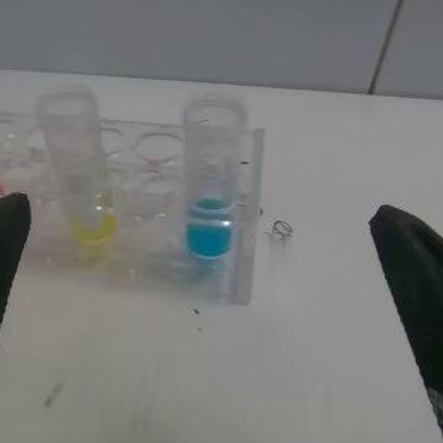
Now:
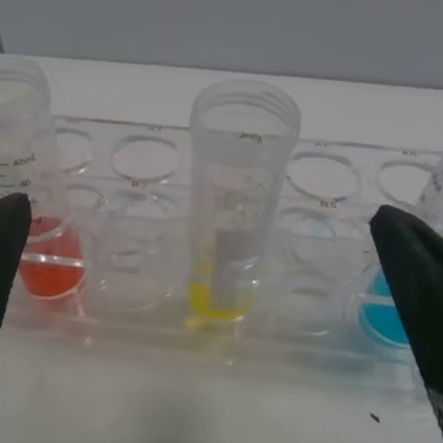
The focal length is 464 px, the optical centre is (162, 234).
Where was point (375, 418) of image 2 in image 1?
[196, 311]
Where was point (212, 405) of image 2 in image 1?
[91, 303]
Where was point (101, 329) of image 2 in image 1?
[26, 257]
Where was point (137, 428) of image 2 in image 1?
[39, 315]
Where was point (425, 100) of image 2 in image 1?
[312, 100]
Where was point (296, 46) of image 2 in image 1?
[210, 59]
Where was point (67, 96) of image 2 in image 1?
[33, 100]
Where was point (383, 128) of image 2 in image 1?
[271, 122]
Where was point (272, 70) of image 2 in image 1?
[195, 78]
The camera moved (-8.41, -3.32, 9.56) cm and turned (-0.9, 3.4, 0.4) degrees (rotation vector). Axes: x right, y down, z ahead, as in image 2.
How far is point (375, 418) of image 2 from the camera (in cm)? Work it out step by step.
Match in image 1: (196, 311)
Lens distortion: small
Corrected for the turn = (196, 311) rotated by (0.9, -3.4, -0.4) degrees = (169, 303)
Parallax in x = 169 - 375 = -206 px
Pixels from centre = 169 - 162 = 7 px
Depth = (focal length * move right - pixels from centre * move ahead) / parallax = (464 * (-8.41) - 7 * 9.56) / (-206) = (-3902.24 - 66.92) / (-206) = -3969.16 / (-206) = 19.3 cm
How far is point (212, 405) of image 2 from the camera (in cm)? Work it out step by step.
Match in image 1: (91, 303)
Lens distortion: small
Corrected for the turn = (91, 303) rotated by (0.9, -3.4, -0.4) degrees = (63, 297)
Parallax in x = 63 - 212 = -149 px
Pixels from centre = 63 - 162 = -99 px
Depth = (focal length * move right - pixels from centre * move ahead) / parallax = (464 * (-8.41) - (-99) * 9.56) / (-149) = (-3902.24 - (-946.44)) / (-149) = -2955.8 / (-149) = 19.8 cm
